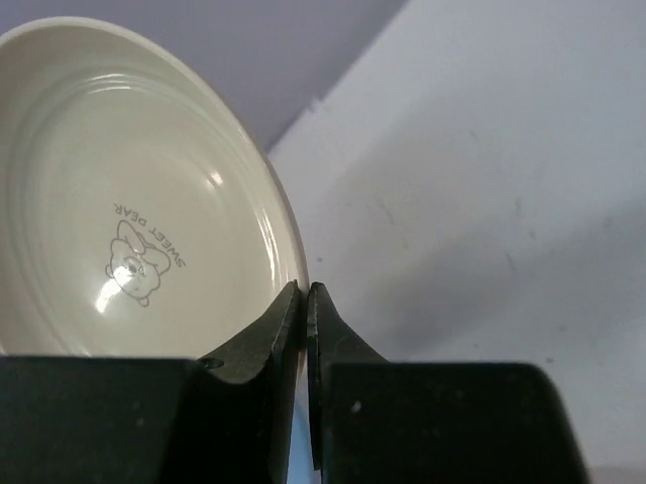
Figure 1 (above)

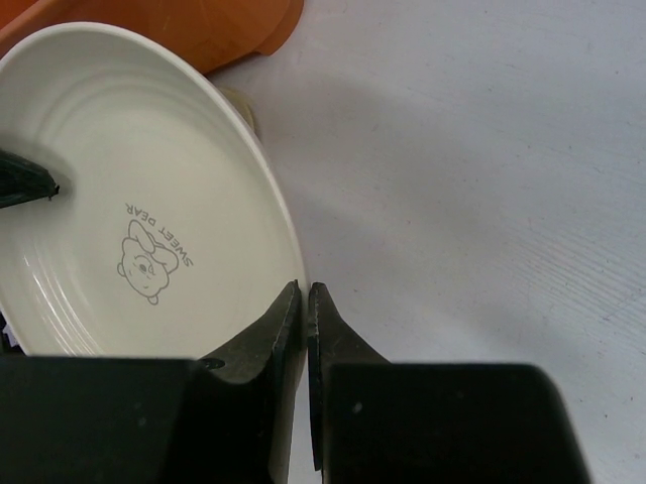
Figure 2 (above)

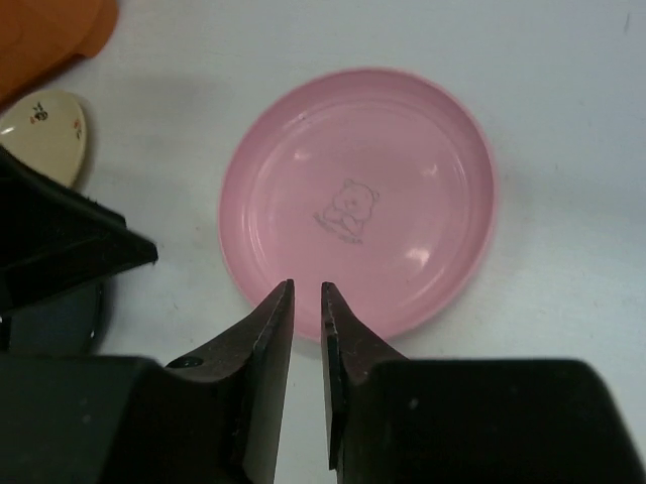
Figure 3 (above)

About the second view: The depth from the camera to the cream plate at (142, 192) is 18.4 centimeters.
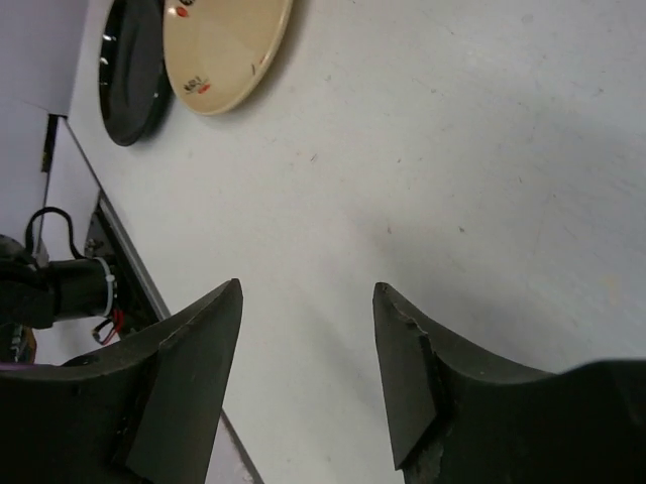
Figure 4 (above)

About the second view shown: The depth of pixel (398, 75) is 33.2 centimeters.
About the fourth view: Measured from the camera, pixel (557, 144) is 14.5 centimeters away.
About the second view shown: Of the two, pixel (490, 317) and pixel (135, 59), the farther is pixel (490, 317).
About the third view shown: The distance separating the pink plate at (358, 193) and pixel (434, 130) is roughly 7.1 centimeters.
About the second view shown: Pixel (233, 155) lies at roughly 15.6 centimeters from the camera.
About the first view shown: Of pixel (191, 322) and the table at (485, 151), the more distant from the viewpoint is the table at (485, 151).
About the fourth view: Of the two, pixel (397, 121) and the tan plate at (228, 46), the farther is the tan plate at (228, 46).
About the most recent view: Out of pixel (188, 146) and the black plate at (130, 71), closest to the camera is pixel (188, 146).
